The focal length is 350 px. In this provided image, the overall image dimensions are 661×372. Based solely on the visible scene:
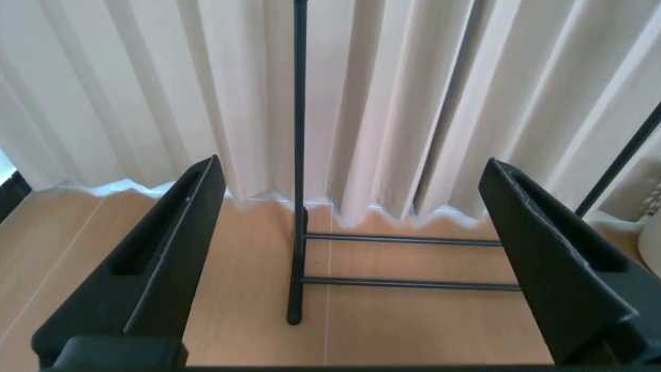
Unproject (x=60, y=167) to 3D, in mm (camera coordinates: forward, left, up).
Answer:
(1220, 953, 65)

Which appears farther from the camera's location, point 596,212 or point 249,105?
point 596,212

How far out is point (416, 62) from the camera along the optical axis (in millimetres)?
896

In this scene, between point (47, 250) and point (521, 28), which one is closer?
point (521, 28)

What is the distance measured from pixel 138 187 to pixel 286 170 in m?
0.596

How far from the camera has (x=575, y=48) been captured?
875mm

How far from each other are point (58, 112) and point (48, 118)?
44 millimetres

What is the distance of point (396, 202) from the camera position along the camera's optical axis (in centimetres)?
119.2

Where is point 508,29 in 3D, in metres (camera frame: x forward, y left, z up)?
(0.825, -0.422, 0.372)

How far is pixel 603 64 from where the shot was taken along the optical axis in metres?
0.854

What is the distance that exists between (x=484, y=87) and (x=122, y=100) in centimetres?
102.4

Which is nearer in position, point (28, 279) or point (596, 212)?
point (28, 279)

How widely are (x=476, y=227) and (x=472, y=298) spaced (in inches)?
11.52

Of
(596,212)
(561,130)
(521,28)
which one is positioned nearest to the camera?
(521,28)

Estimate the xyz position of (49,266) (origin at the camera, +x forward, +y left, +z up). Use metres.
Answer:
(1.053, 0.855, -0.245)

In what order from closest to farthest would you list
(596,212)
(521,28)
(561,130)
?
1. (521,28)
2. (561,130)
3. (596,212)

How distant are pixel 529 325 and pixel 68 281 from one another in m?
1.339

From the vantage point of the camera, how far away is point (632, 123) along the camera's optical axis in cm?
98.9

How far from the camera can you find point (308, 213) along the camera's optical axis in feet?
4.107

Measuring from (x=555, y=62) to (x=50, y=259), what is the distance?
1.556m

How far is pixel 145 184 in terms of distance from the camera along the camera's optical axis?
4.182 ft

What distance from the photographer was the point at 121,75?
3.166 ft

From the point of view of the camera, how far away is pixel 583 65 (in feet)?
2.899
